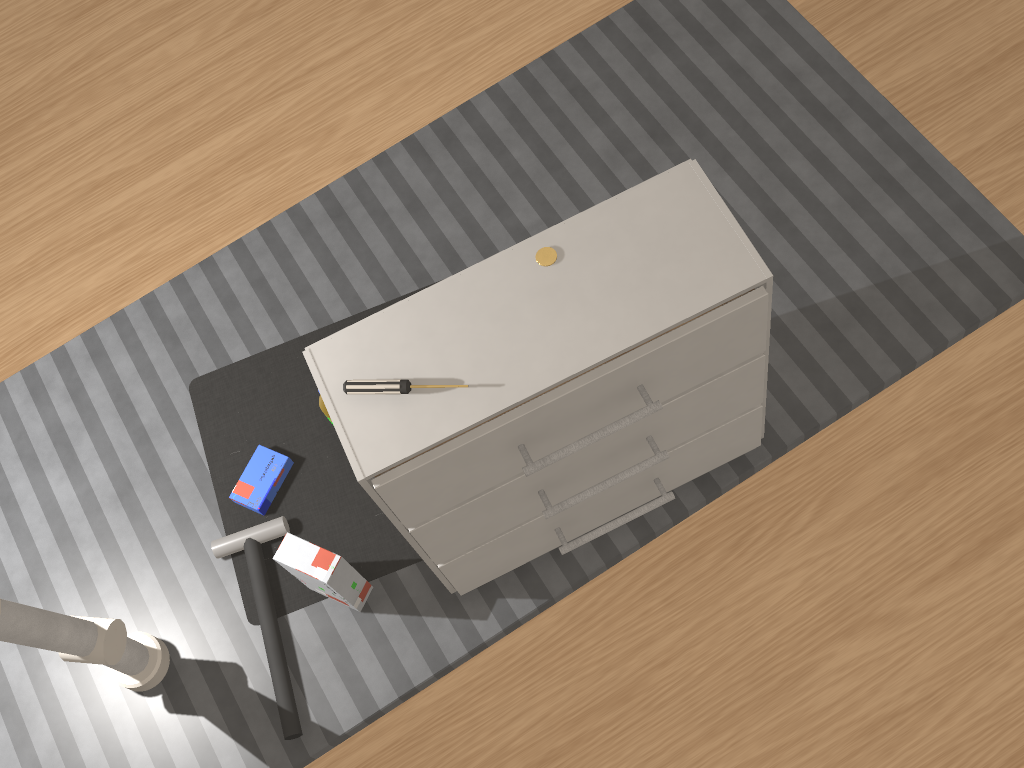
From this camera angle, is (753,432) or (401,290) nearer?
(753,432)

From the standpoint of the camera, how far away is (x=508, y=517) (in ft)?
4.92

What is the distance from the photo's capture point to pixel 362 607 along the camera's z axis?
5.552ft

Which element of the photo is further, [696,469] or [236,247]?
[236,247]

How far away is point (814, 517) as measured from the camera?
2.34 m

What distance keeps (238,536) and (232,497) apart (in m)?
0.06

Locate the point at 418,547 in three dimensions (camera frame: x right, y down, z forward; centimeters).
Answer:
(-11.5, 20.1, 148.7)

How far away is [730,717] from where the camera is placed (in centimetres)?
221.4

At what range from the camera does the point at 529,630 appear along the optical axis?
2.34 m

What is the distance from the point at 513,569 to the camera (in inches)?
66.19

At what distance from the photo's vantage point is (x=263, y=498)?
69.35 inches

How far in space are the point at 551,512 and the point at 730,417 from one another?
0.27 meters

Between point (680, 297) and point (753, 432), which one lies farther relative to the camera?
point (753, 432)

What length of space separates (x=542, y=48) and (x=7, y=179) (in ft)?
4.51

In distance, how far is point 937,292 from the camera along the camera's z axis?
5.727 feet

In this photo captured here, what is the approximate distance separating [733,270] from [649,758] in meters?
1.22

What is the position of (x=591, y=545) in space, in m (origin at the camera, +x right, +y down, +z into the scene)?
(0.110, 0.224, 1.677)
